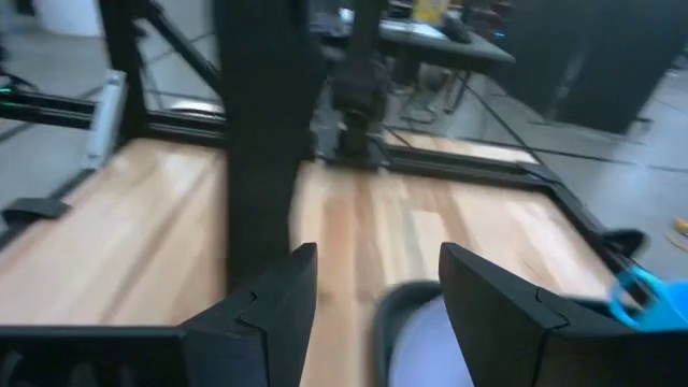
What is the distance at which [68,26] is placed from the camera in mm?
3494

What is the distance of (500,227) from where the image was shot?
52.5cm

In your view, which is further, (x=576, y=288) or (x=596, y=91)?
(x=596, y=91)

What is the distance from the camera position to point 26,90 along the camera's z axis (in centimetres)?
58.9

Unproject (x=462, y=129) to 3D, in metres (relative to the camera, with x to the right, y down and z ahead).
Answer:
(1.092, -0.626, 3.283)

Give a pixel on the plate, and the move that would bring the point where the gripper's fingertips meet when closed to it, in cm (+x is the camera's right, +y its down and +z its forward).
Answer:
(430, 344), offset (6.5, 11.4, 20.3)

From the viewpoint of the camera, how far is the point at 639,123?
13.433ft

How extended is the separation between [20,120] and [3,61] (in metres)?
3.31

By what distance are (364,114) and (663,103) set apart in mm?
6300

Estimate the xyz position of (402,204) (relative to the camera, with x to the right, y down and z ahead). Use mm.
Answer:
(85, 13, 534)

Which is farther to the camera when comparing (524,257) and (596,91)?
(596,91)

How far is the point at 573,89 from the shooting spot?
3.65 m

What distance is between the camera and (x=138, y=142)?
56.2 centimetres

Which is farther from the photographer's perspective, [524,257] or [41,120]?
[41,120]

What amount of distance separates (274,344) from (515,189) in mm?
654

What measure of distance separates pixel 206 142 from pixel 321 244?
11.54 inches

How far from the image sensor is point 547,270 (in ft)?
1.51

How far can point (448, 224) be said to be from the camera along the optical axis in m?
0.51
